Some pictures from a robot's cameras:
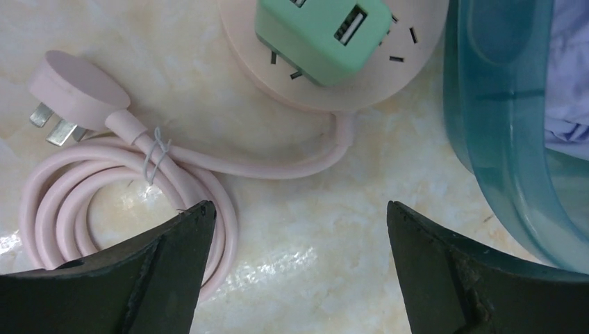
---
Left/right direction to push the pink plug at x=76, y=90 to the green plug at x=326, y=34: right.
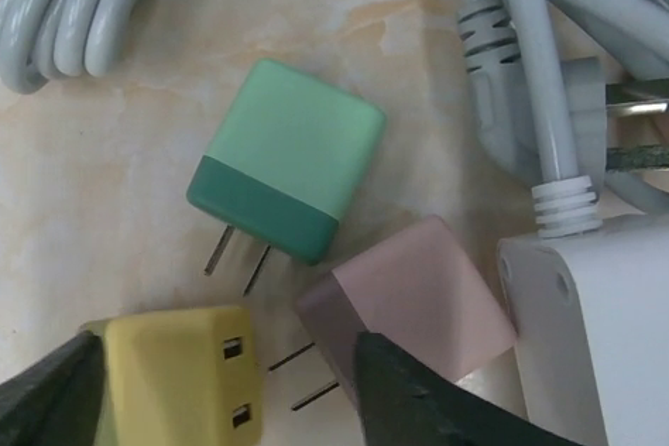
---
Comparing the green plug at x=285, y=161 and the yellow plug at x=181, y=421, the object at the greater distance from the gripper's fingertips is the green plug.
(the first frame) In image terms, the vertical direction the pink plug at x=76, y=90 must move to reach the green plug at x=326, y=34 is up.
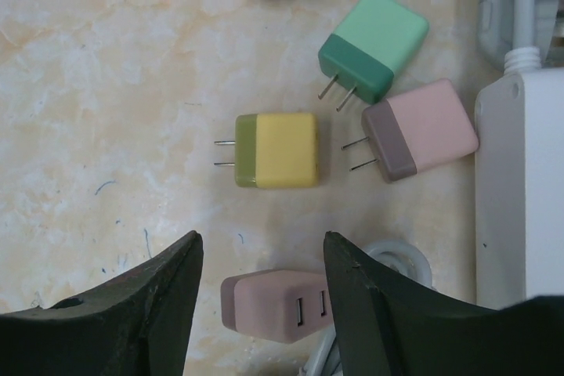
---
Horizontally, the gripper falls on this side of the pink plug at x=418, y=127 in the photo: left
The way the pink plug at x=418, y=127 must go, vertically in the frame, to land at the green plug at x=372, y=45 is up.
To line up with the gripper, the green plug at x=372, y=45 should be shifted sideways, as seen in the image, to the left.
